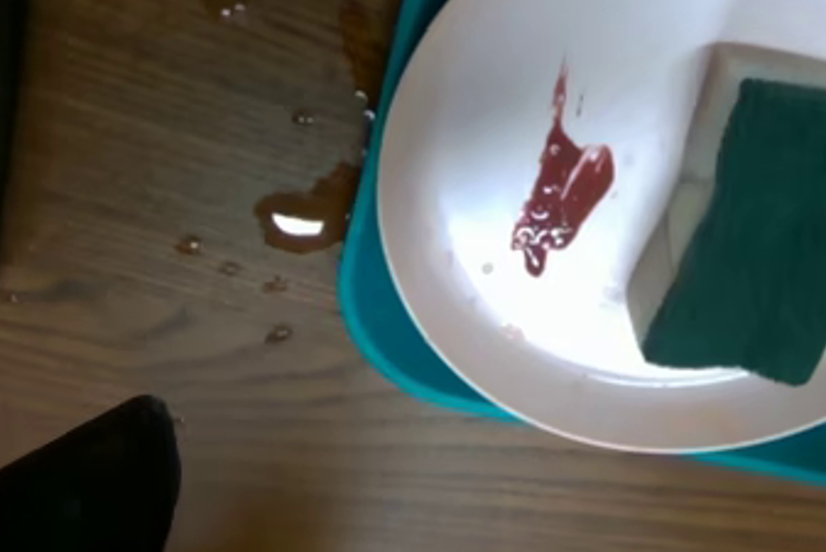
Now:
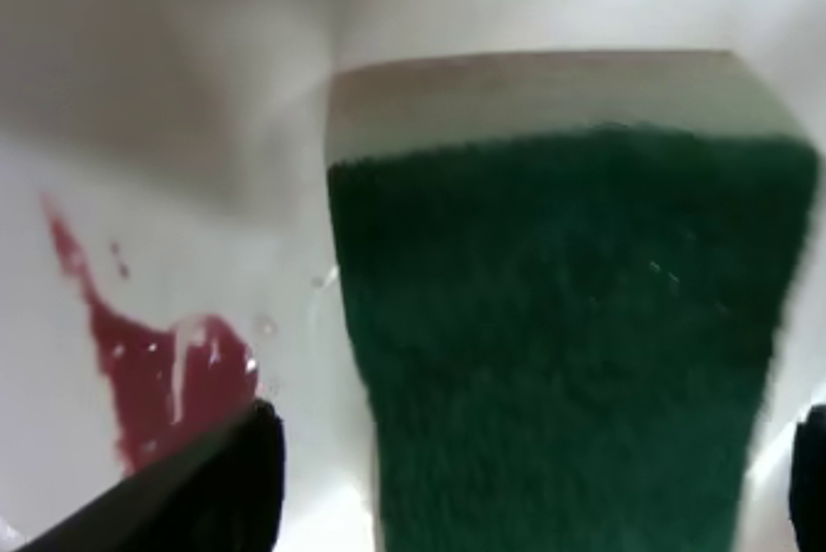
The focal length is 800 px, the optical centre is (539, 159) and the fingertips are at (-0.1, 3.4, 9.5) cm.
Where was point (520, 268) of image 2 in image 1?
[804, 142]
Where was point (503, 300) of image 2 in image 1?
[792, 155]
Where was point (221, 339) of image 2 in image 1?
[604, 161]
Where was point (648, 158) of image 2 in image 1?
out of view
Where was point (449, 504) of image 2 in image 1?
[726, 248]
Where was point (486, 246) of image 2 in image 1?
[795, 129]
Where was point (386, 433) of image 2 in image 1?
[714, 208]
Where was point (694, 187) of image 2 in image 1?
out of view
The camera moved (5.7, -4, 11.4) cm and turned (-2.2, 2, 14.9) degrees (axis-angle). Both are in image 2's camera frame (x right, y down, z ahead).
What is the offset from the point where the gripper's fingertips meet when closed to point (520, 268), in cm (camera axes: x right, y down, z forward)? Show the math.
Same point in image 1: (804, 142)
Lens distortion: small
Corrected for the turn = (804, 142) rotated by (2.2, -2, -14.9) degrees = (757, 48)
Shift in x = 757 - 520 = 237 px
Pixels from centre = 757 - 539 = 218 px
Depth = (focal length · move right - pixels from centre · move ahead) / shift = (800 · 5.7 - 218 · 11.4) / 237 = (4560 - 2485.2) / 237 = 2074.8 / 237 = 8.8 cm
Right of the camera = (x - centre x) · depth / focal length = (520 - 539) · 8.8 / 800 = -0.2 cm
Down from the camera = (y - centre y) · depth / focal length = (268 - 159) · 8.8 / 800 = 1.2 cm
Offset = (right, down, depth) - fingertips = (-0.2, 1.2, 8.8) - (-0.1, 3.4, 9.5) = (-0.1, -2.2, -0.7) cm
Would the fingertips close on that exact spot? no
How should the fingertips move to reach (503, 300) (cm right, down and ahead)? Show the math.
Same point in image 1: (792, 155)
Lens distortion: small
Corrected for the turn = (792, 155) rotated by (2.2, -2, -14.9) degrees = (749, 64)
Shift in x = 749 - 503 = 246 px
Pixels from centre = 749 - 539 = 210 px
Depth = (focal length · move right - pixels from centre · move ahead) / shift = (800 · 5.7 - 210 · 11.4) / 246 = (4560 - 2394) / 246 = 2166 / 246 = 8.8 cm
Right of the camera = (x - centre x) · depth / focal length = (503 - 539) · 8.8 / 800 = -0.4 cm
Down from the camera = (y - centre y) · depth / focal length = (300 - 159) · 8.8 / 800 = 1.6 cm
Offset = (right, down, depth) - fingertips = (-0.4, 1.6, 8.8) - (-0.1, 3.4, 9.5) = (-0.3, -1.8, -0.7) cm
Would the fingertips close on that exact spot? no
